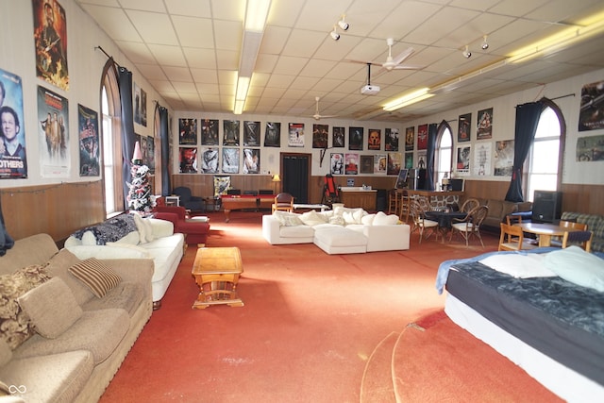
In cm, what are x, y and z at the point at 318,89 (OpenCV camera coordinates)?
(45, -307, 898)

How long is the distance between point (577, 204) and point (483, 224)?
7.51ft

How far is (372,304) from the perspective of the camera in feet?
13.6

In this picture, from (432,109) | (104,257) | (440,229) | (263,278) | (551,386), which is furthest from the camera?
(432,109)

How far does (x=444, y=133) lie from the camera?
11.9m

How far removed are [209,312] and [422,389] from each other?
2.43 meters

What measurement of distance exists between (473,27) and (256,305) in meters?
5.24

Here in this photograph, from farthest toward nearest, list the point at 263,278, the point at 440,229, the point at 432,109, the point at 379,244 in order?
1. the point at 432,109
2. the point at 440,229
3. the point at 379,244
4. the point at 263,278

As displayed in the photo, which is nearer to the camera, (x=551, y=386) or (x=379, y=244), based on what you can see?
(x=551, y=386)

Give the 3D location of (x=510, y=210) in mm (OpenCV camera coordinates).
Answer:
(5458, 248, 8625)

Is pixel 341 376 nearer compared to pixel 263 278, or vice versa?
pixel 341 376

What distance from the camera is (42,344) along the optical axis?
2.16 metres

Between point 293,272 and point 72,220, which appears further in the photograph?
point 293,272

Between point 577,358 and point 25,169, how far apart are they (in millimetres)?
4973

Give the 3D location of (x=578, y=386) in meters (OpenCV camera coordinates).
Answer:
(1.88, 1.26, 2.24)

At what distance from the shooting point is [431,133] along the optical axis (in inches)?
478

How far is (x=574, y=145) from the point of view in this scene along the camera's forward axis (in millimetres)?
7418

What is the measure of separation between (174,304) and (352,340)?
88.6 inches

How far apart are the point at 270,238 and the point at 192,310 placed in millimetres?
3511

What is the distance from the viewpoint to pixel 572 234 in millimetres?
5508

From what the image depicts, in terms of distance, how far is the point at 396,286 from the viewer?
15.8 ft

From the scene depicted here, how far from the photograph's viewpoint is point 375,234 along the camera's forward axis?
6766 mm

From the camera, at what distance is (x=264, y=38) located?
5605 millimetres
